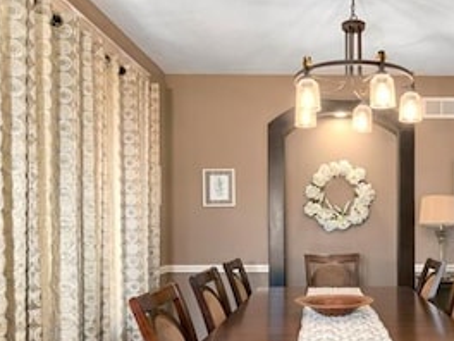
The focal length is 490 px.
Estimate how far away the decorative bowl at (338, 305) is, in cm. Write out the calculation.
Endpoints: (297, 300), (371, 300)
Real size ≈ 37.7 cm
Size in the image = 371 - 297 = 74 px
Depth = focal length × real size / size in the image = 490 × 37.7 / 74 = 249.6 cm
